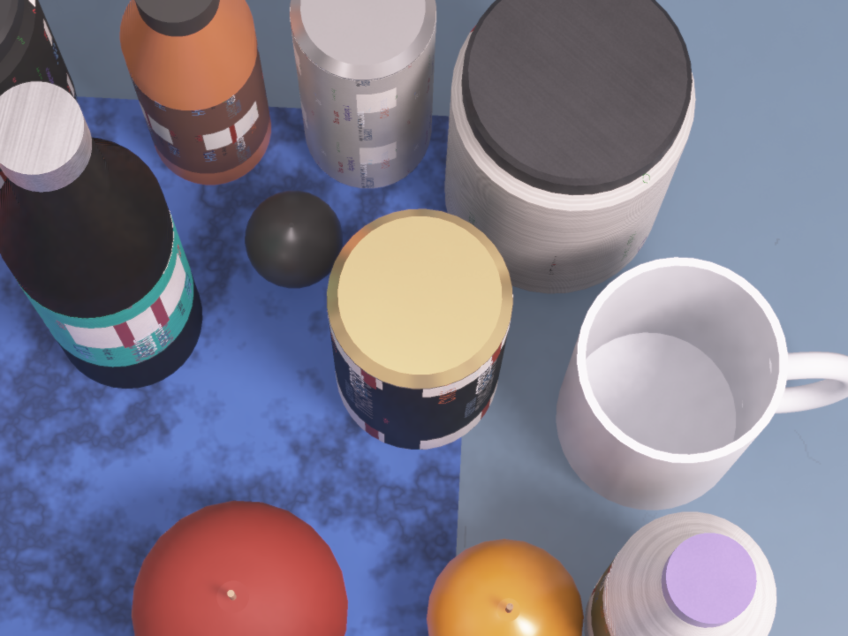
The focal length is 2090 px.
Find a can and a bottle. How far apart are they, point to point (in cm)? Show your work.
Can: pixel (366, 86), depth ≈ 75.3 cm
Bottle: pixel (685, 582), depth ≈ 68.7 cm
Offset in the image plane ≈ 20.2 cm
Depth offset = 75.3 - 68.7 = 6.6 cm
Distance = √(offset in the image plane² + depth offset²) = √(20.2² + 6.6²) = 21.3 cm
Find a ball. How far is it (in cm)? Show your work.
Pixel: (293, 239)
Edge pixels: (271, 282), (314, 195)
Apparent size = √((314 - 271)² + (282 - 195)²) = 97 px
Actual size ≈ 3.9 cm
Distance = focal length · actual size / apparent size = 2090 · 3.9 / 97 = 84.0 cm
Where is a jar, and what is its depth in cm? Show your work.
Pixel: (567, 133)
Edge pixels: (447, 136), (681, 152)
Apparent size = √((681 - 447)² + (152 - 136)²) = 235 px
Actual size ≈ 8.7 cm
Distance = focal length · actual size / apparent size = 2090 · 8.7 / 235 = 77.4 cm
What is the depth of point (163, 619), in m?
0.760
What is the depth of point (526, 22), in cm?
74.3
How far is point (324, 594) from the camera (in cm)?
76.9
